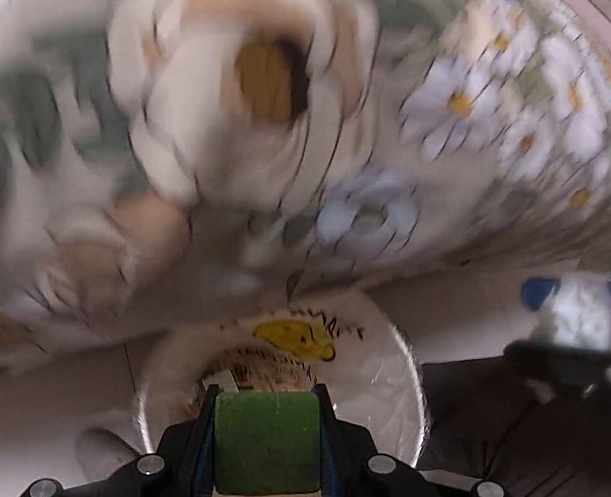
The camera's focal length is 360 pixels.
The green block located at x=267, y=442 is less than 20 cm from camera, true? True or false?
True
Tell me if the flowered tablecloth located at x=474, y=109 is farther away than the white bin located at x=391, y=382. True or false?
False
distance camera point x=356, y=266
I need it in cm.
16.8 cm
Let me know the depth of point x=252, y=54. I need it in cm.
8.9 cm
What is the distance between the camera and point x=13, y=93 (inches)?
2.5 in
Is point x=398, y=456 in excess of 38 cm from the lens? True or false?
False
